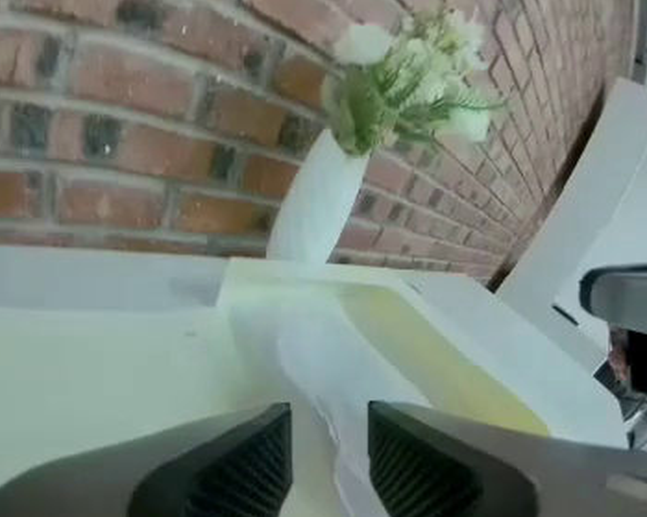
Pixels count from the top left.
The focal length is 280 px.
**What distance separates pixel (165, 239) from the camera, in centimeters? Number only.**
29.9

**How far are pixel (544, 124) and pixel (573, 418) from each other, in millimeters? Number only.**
843

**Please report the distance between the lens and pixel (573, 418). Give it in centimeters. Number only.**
35.1

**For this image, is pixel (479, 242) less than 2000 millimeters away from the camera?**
Yes.

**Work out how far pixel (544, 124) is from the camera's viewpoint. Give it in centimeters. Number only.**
70.0

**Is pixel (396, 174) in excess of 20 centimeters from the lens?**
Yes.

